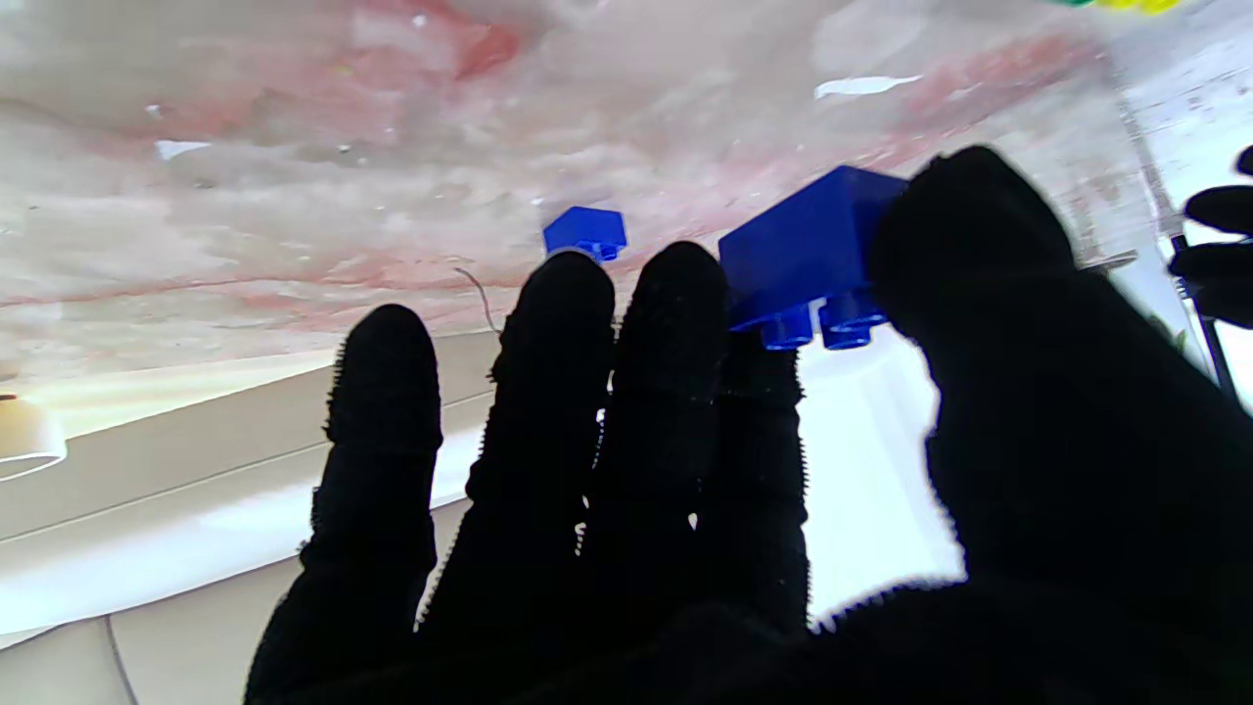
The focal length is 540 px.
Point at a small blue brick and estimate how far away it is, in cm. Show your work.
Location: (589, 228)
Edges: (545, 228), (625, 239)
Apparent size = sqrt((625 - 545)**2 + (239 - 228)**2) = 81 px
True size ~ 4.3 cm
Distance = focal length * true size / apparent size = 540 * 4.3 / 81 = 28.7 cm
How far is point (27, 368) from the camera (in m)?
0.351
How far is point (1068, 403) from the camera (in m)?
0.056
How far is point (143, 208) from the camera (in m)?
0.197
